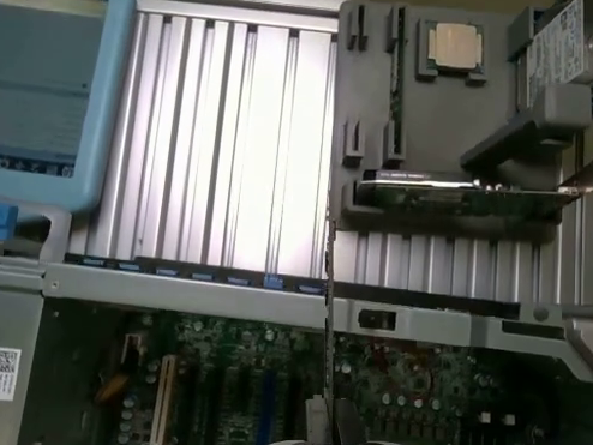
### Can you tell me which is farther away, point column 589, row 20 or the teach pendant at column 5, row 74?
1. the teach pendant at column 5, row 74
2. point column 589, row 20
1

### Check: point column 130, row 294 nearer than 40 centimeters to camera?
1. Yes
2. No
1

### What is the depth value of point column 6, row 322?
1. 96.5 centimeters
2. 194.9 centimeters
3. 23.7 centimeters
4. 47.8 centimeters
3

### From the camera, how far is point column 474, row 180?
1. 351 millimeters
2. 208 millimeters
1

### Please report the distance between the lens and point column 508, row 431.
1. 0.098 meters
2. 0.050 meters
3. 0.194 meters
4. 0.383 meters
4

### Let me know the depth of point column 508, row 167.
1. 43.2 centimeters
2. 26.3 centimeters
1

